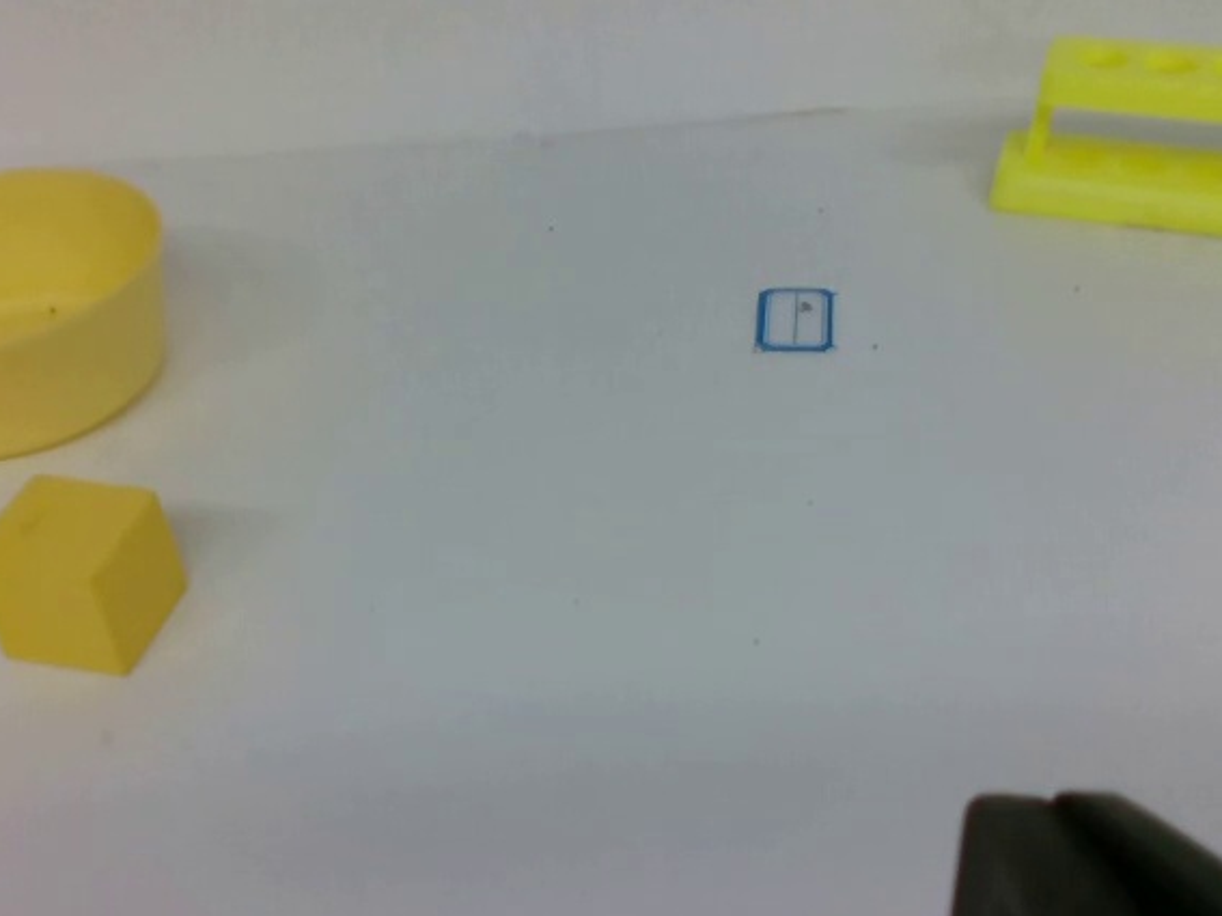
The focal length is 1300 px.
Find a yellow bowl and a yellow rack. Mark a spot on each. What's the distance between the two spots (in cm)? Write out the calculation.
Yellow bowl: at (7, 292), depth ≈ 50.1 cm
Yellow rack: at (1070, 175), depth ≈ 51.0 cm
Difference across the image ≈ 41.0 cm
Depth difference = 51.0 - 50.1 = 0.9 cm
Distance = √(difference across the image² + depth difference²) = √(41.0² + 0.9²) = 41.0 cm
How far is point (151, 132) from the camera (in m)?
0.599
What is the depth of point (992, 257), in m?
0.497
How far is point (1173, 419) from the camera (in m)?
0.417
